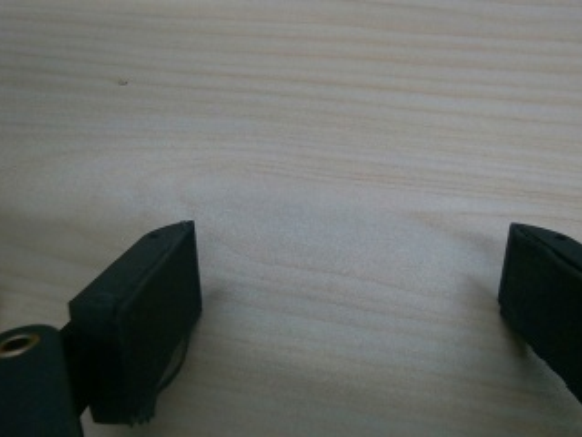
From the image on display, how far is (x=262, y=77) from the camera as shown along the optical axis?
143 millimetres

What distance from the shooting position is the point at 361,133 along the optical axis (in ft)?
0.414

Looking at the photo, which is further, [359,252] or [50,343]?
[359,252]

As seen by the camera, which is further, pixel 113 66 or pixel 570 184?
pixel 113 66

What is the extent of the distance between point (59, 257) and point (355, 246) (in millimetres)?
82

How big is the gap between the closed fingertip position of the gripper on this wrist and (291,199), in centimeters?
1.9

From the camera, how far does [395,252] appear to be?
0.349 ft

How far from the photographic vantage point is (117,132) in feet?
0.440

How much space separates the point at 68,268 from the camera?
11.1 cm

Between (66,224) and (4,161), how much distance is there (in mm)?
36

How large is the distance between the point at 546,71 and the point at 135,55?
6.01 inches

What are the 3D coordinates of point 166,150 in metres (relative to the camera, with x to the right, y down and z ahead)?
(-0.039, -0.022, 0.128)

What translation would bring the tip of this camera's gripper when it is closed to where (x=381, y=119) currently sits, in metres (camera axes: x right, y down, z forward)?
(0.014, -0.039, 0.017)

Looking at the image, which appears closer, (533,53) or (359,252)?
(359,252)

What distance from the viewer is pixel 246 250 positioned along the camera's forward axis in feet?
0.354

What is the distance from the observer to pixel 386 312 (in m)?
0.099

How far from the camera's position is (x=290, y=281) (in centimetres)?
10.3

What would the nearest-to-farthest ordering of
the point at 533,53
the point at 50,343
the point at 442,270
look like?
the point at 50,343
the point at 442,270
the point at 533,53

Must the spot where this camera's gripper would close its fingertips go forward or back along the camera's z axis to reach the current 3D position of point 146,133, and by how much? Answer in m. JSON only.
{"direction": "forward", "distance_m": 0.021}

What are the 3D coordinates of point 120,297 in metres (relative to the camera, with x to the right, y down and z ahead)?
(-0.026, 0.012, 0.062)

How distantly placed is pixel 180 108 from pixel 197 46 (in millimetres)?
33

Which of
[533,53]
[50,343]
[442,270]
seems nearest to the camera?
[50,343]

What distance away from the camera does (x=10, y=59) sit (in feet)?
0.514

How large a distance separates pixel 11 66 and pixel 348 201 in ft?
0.455

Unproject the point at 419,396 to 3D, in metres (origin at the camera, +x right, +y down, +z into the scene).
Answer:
(0.030, 0.041, 0.089)

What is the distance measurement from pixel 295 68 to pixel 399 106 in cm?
4.1

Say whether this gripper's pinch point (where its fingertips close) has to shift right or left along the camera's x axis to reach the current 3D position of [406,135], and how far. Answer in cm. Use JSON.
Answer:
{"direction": "right", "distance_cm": 2.2}
